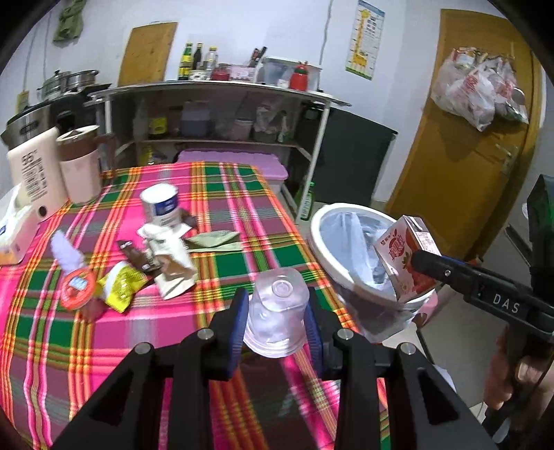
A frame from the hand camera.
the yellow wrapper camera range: 16.6 cm
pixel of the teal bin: No teal bin in view
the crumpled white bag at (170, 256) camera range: 17.1 cm
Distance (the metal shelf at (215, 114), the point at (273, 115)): 35.1 cm
